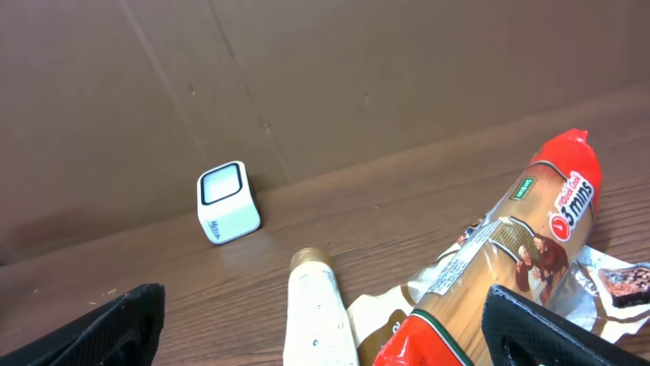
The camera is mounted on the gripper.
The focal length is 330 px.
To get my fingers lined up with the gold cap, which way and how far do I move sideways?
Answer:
Taken left-right from the claw, the gold cap is located 0.013 meters to the left.
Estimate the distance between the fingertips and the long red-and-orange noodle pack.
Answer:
Right now, the long red-and-orange noodle pack is 0.173 meters from the gripper tips.
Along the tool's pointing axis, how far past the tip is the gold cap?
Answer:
The forward distance from the fingertips along the gripper's axis to the gold cap is 0.212 meters.
